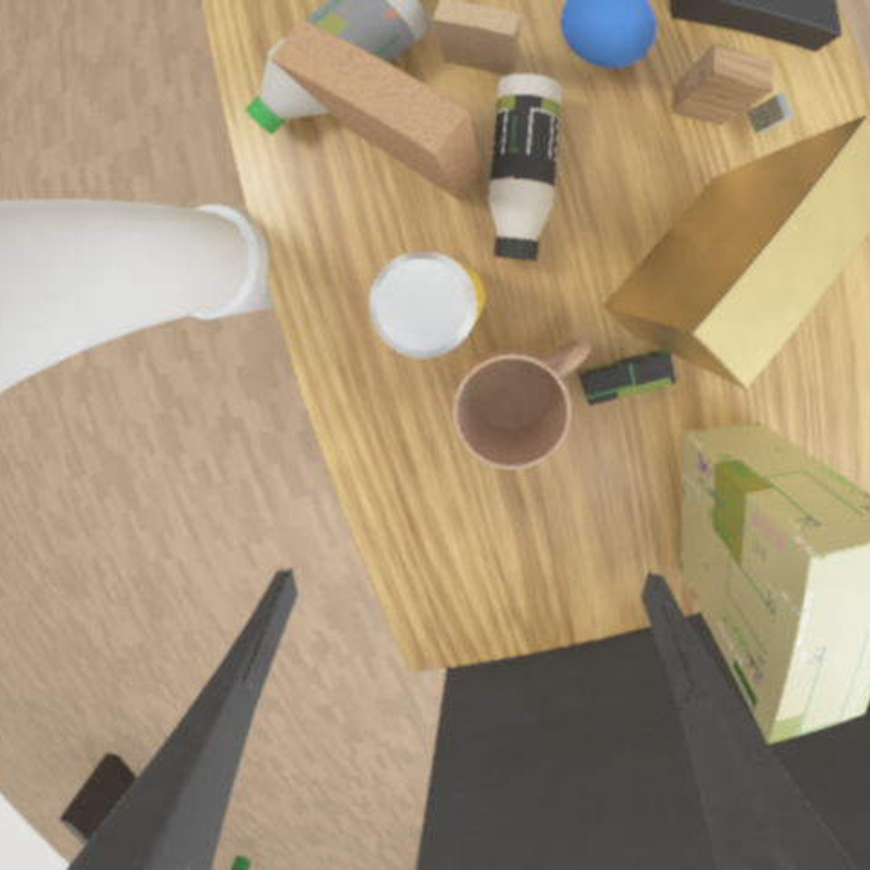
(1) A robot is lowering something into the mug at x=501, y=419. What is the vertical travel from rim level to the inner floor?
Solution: 7 cm
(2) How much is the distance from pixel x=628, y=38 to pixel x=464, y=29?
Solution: 10 cm
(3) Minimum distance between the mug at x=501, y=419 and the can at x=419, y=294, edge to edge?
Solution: 2 cm
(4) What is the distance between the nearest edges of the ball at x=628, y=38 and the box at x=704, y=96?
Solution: 3 cm
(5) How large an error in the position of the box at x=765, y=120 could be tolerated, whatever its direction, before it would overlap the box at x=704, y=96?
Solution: 2 cm
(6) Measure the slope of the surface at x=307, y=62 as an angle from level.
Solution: 0 deg
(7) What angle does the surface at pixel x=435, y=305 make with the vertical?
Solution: 90 deg
